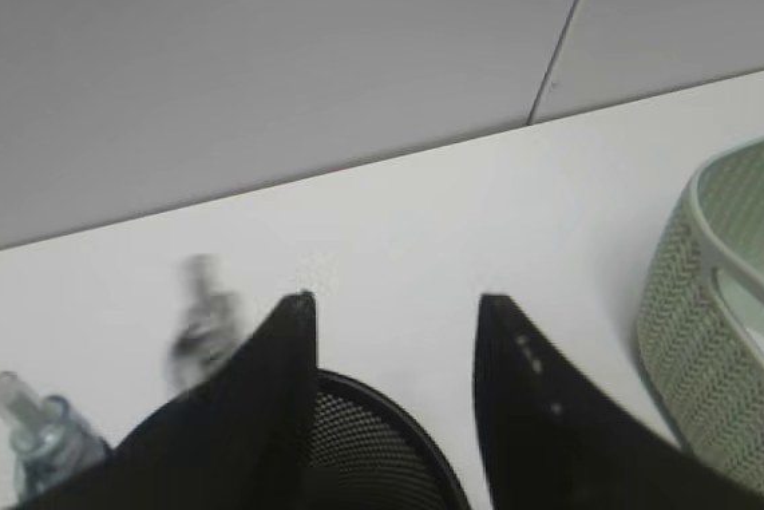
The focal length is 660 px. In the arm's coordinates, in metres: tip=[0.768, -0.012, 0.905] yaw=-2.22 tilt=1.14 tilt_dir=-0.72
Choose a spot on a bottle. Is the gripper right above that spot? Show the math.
Bottle: at (55, 443)
Where the gripper would land: (363, 453)
Offset right in the image ≈ -0.056 m
Offset up in the image ≈ -0.015 m
Image right, in the arm's axes = (cos(yaw), sin(yaw)) = (cos(-2.22), sin(-2.22)) = (-0.605, -0.797)
Image up, in the arm's axes = (-sin(yaw), cos(yaw)) = (0.797, -0.605)
Move = offset right × image right + offset up × image up = -0.056 × (-0.605, -0.797) + (-0.015) × (0.797, -0.605) = (0.022, 0.054) m
Target = tip + move = (0.768, -0.012) + (0.022, 0.054) = (0.790, 0.042) m
Distance to move = √(0.022² + 0.054²) = 0.058 m
Lined up (within 0.02 m)? 0.058 ≥ 0.02, so no
